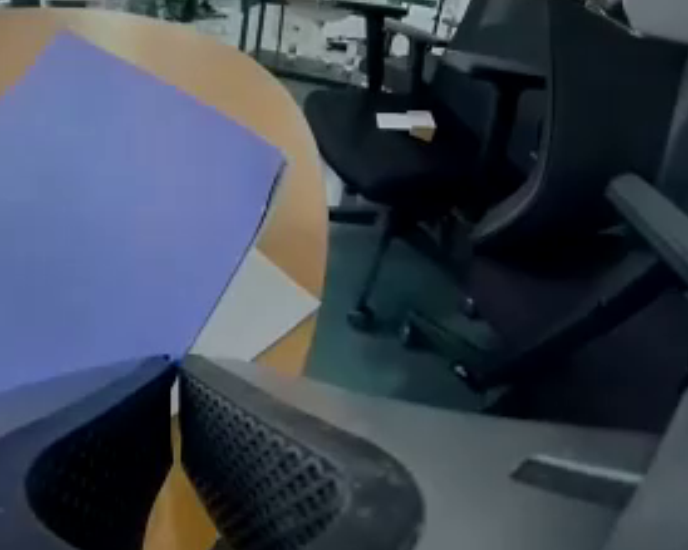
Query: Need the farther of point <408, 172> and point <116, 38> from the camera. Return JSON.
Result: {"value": "point <408, 172>"}
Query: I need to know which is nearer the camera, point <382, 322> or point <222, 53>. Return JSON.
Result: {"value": "point <222, 53>"}
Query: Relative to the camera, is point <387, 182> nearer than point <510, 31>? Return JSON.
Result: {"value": true}
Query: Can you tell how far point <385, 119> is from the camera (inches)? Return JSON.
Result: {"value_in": 40.4}
